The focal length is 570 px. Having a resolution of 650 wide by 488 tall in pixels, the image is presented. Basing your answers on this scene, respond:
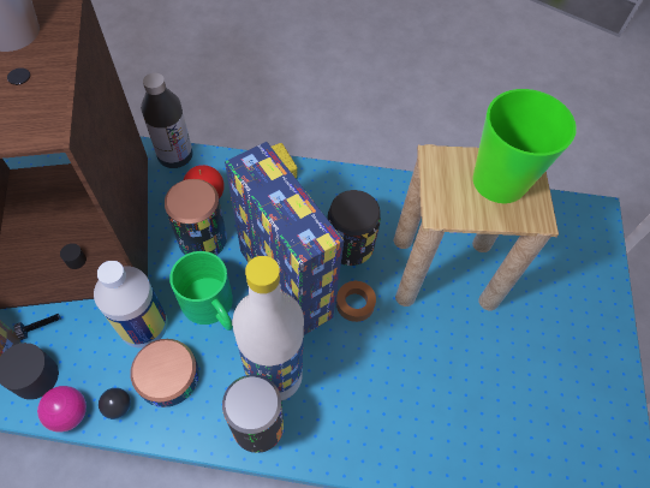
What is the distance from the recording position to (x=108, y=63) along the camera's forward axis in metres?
0.73

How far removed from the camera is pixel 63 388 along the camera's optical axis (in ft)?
2.25

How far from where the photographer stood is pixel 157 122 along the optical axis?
0.83 m

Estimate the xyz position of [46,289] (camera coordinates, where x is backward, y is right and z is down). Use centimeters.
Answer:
(-80.0, -40.4, 6.6)

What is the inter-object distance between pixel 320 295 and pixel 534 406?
323 millimetres

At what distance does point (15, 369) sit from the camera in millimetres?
696

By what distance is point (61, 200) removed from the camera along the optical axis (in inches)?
34.60

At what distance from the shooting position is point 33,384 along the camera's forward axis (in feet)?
2.27

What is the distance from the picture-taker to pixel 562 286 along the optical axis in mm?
846

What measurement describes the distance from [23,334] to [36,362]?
72mm

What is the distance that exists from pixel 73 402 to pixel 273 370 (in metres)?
0.26

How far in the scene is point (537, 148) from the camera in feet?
2.12

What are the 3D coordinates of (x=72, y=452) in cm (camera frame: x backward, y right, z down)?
(-137.1, -63.1, 52.1)

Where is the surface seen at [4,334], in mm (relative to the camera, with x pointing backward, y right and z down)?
(-710, -415, 118)

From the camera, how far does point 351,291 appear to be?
2.673 feet

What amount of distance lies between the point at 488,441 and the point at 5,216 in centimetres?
77.6
